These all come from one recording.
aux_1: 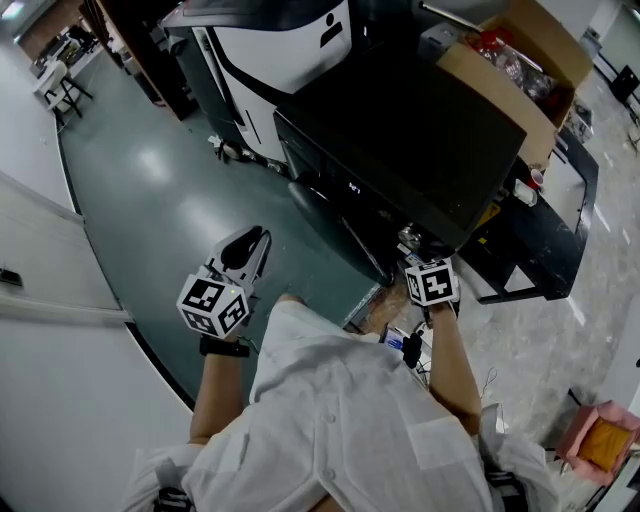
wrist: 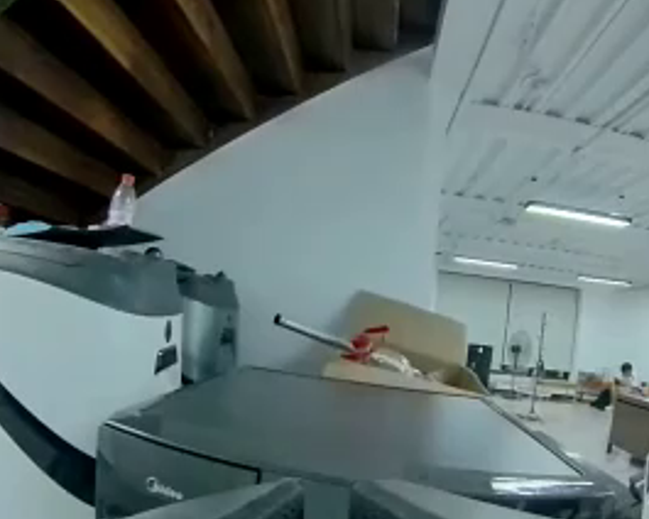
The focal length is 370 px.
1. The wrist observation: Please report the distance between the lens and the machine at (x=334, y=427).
approx. 1.5 ft
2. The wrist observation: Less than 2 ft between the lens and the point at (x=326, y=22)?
no
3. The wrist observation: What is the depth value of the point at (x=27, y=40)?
approx. 2.9 ft
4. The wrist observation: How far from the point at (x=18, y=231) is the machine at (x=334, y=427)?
approx. 2.6 ft
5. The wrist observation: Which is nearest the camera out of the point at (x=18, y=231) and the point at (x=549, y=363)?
the point at (x=18, y=231)
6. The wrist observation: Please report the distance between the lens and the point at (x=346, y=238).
approx. 5.9 ft
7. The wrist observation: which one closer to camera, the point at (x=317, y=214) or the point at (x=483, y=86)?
the point at (x=317, y=214)
